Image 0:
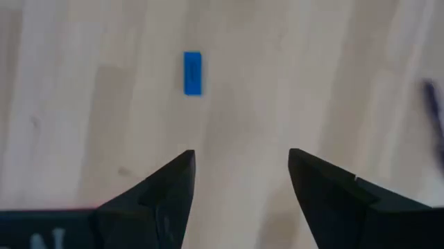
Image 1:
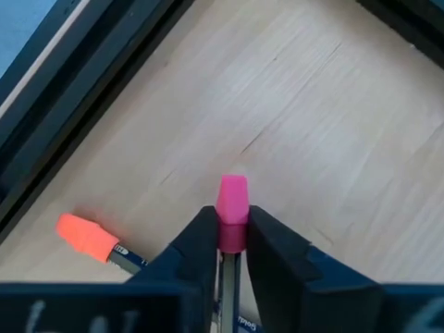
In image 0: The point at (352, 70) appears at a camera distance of 262mm.
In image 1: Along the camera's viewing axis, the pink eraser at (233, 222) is 97mm out.
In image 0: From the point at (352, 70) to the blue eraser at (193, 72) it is 187mm.
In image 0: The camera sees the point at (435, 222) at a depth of 43mm.
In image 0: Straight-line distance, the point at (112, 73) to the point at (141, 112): 57mm.
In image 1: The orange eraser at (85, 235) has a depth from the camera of 115mm.
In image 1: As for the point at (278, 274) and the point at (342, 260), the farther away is the point at (342, 260).
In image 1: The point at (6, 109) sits 102mm from the camera.
